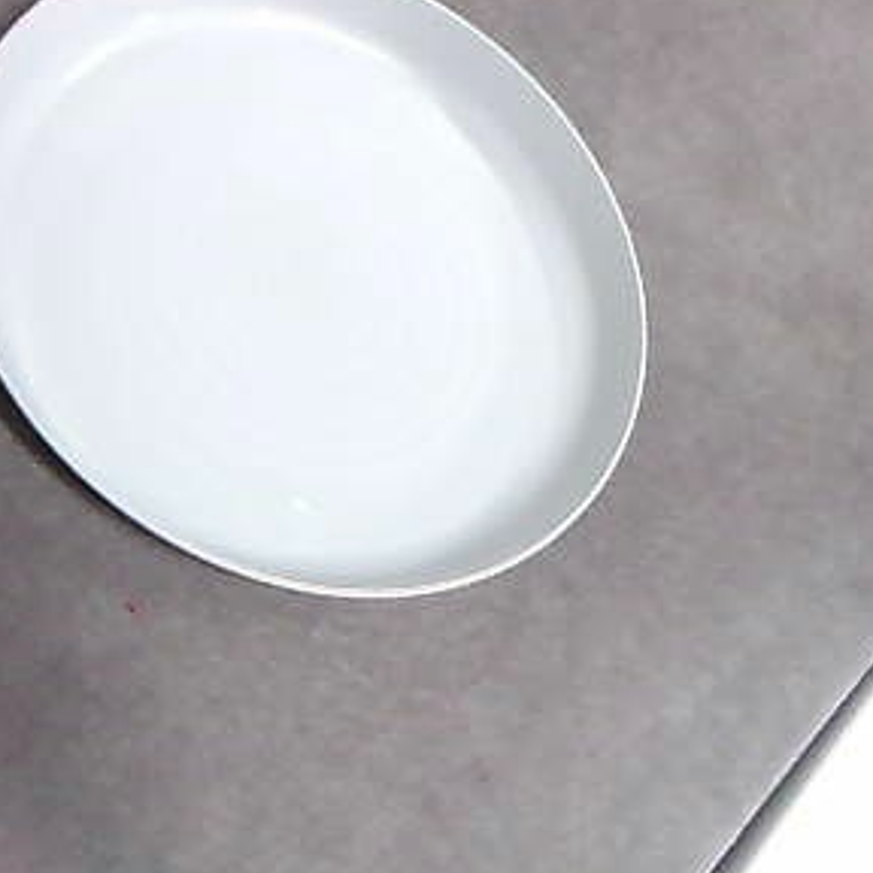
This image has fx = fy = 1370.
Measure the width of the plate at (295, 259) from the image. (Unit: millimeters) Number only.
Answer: 186
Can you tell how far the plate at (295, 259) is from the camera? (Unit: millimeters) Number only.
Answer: 364
